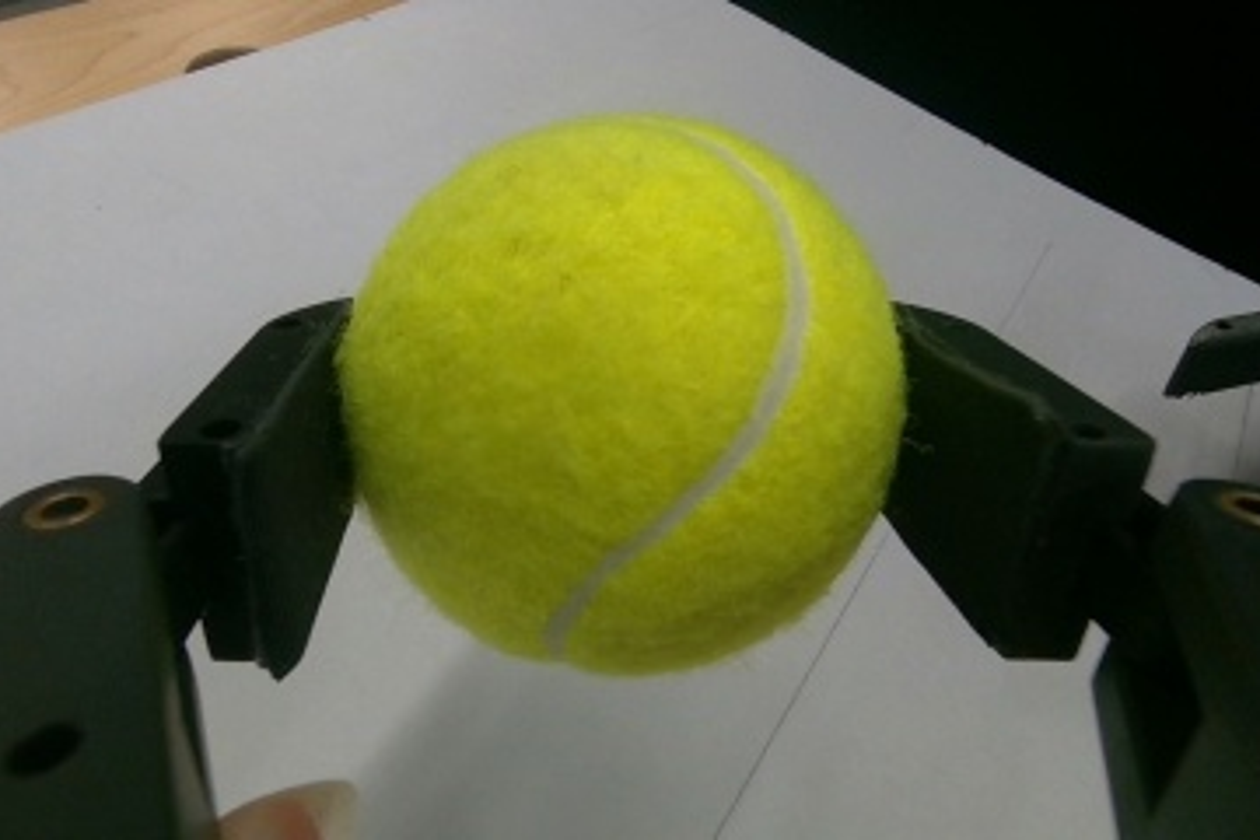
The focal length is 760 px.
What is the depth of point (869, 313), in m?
0.08
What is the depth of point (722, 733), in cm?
18.0
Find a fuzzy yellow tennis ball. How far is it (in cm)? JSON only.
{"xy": [621, 362], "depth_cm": 7.5}
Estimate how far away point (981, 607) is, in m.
0.09
